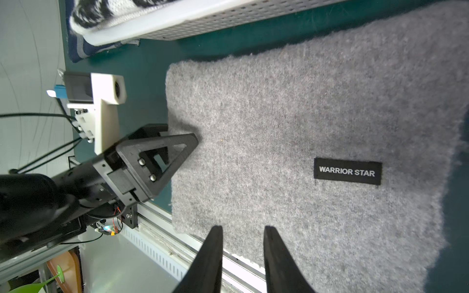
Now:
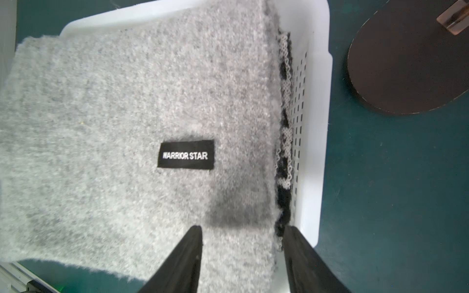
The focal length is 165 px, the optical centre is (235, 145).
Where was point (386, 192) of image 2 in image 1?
out of view
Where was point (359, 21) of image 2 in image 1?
out of view
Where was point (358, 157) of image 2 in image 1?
out of view
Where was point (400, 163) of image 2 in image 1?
out of view
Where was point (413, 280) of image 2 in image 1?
out of view
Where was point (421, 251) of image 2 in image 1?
out of view
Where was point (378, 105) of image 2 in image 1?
out of view
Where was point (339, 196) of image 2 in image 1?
out of view
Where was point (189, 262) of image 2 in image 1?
on the gripper
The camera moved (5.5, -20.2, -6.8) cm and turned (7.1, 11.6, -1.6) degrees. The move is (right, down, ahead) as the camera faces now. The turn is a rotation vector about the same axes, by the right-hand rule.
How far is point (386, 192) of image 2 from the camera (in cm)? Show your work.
Match in image 1: out of view, so can't triangulate
Depth ≈ 20.3 cm
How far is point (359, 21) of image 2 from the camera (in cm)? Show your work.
Match in image 1: out of view, so can't triangulate
Depth ≈ 21.3 cm
